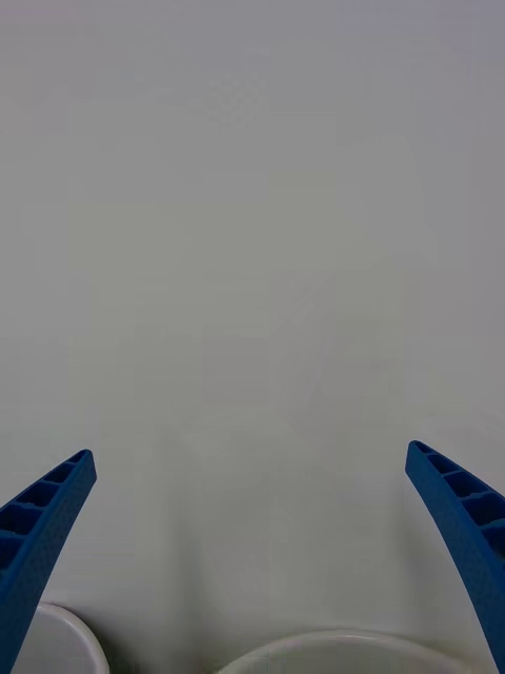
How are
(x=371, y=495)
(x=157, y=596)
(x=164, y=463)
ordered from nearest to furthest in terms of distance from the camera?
(x=371, y=495), (x=164, y=463), (x=157, y=596)

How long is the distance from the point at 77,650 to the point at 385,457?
210mm

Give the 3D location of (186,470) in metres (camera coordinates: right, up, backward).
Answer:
(-0.034, -0.070, -0.219)

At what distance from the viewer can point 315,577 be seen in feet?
0.71

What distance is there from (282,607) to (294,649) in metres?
0.02

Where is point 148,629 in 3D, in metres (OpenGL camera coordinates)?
(-0.063, -0.179, -0.251)

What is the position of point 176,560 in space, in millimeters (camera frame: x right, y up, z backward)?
(-42, -127, -233)

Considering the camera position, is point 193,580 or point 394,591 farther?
point 193,580

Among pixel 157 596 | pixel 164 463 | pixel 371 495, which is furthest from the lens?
pixel 157 596

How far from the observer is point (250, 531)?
0.711 ft

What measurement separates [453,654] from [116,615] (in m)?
0.19

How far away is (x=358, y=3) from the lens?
179 millimetres

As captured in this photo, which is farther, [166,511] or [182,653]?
[182,653]

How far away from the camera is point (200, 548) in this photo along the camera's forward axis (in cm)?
22.7

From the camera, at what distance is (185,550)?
229 mm

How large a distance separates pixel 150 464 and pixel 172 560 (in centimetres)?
6.0

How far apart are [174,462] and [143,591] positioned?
0.301 ft

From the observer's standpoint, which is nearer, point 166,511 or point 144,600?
point 166,511

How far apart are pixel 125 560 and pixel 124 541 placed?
14mm

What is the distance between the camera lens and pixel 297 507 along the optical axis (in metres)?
0.21

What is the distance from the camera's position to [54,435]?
236mm

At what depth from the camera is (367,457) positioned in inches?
7.82

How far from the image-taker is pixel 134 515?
23.2 centimetres
